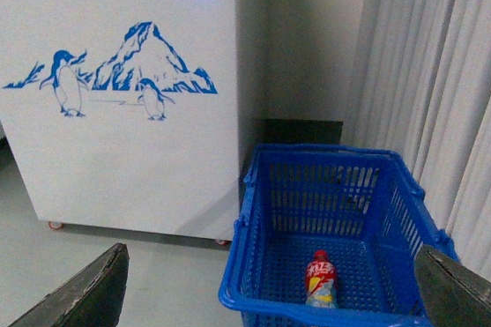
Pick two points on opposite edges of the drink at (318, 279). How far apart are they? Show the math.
Actual size ≈ 5.9 cm
Opposite edges: (305, 279), (335, 279)
Apparent size = 335 - 305 = 30 px
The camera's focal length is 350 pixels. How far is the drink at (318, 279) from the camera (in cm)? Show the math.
Depth = focal length * actual size / apparent size = 350 * 5.9 / 30 = 68.8 cm
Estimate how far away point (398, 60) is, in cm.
72.8
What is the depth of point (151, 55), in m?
0.593
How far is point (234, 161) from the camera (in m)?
0.690
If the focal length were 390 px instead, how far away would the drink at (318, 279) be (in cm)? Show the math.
Depth = focal length * actual size / apparent size = 390 * 5.9 / 30 = 76.7 cm
